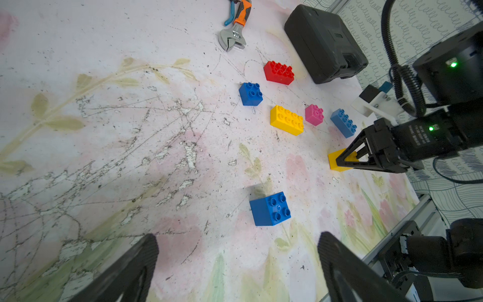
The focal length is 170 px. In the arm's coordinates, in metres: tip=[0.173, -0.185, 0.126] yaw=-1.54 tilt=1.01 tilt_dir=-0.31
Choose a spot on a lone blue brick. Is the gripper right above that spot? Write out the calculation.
Lone blue brick: pixel (270, 208)
Spot straight below the gripper: (189, 239)
Offset right in the image ≈ 0.083 m
Offset up in the image ≈ 0.031 m
Image right, in the arm's axes = (cos(yaw), sin(yaw)) = (cos(-1.54), sin(-1.54)) = (0.031, -1.000)
Image up, in the arm's axes = (-sin(yaw), cos(yaw)) = (1.000, 0.031)
Move = offset right * image right + offset up * image up = 0.083 * (0.031, -1.000) + 0.031 * (1.000, 0.031) = (0.034, -0.082) m
New position = tip + move = (0.173, -0.185) + (0.034, -0.082) = (0.207, -0.267) m
Length of the move = sqrt(0.034^2 + (-0.082)^2) = 0.089 m
Lined up (within 0.02 m)? 0.089 >= 0.02, so no
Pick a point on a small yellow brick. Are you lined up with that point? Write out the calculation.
Small yellow brick: pixel (332, 157)
Spot straight below the gripper: (189, 239)
Offset right in the image ≈ 0.278 m
Offset up in the image ≈ 0.141 m
Image right, in the arm's axes = (cos(yaw), sin(yaw)) = (cos(-1.54), sin(-1.54)) = (0.031, -1.000)
Image up, in the arm's axes = (-sin(yaw), cos(yaw)) = (1.000, 0.031)
Move = offset right * image right + offset up * image up = 0.278 * (0.031, -1.000) + 0.141 * (1.000, 0.031) = (0.150, -0.274) m
New position = tip + move = (0.173, -0.185) + (0.150, -0.274) = (0.323, -0.459) m
Length of the move = sqrt(0.150^2 + (-0.274)^2) = 0.312 m
Lined up (within 0.02 m)? 0.312 >= 0.02, so no
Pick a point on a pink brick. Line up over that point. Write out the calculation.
Pink brick: pixel (314, 114)
Spot straight below the gripper: (189, 239)
Offset right in the image ≈ 0.230 m
Offset up in the image ≈ 0.217 m
Image right, in the arm's axes = (cos(yaw), sin(yaw)) = (cos(-1.54), sin(-1.54)) = (0.031, -1.000)
Image up, in the arm's axes = (-sin(yaw), cos(yaw)) = (1.000, 0.031)
Move = offset right * image right + offset up * image up = 0.230 * (0.031, -1.000) + 0.217 * (1.000, 0.031) = (0.224, -0.223) m
New position = tip + move = (0.173, -0.185) + (0.224, -0.223) = (0.397, -0.408) m
Length of the move = sqrt(0.224^2 + (-0.223)^2) = 0.316 m
Already lined up (within 0.02 m)? 0.316 >= 0.02, so no
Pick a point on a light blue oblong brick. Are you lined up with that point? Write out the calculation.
Light blue oblong brick: pixel (343, 122)
Spot straight below the gripper: (189, 239)
Offset right in the image ≈ 0.334 m
Offset up in the image ≈ 0.232 m
Image right, in the arm's axes = (cos(yaw), sin(yaw)) = (cos(-1.54), sin(-1.54)) = (0.031, -1.000)
Image up, in the arm's axes = (-sin(yaw), cos(yaw)) = (1.000, 0.031)
Move = offset right * image right + offset up * image up = 0.334 * (0.031, -1.000) + 0.232 * (1.000, 0.031) = (0.242, -0.327) m
New position = tip + move = (0.173, -0.185) + (0.242, -0.327) = (0.415, -0.512) m
Length of the move = sqrt(0.242^2 + (-0.327)^2) = 0.407 m
Lined up (within 0.02 m)? 0.407 >= 0.02, so no
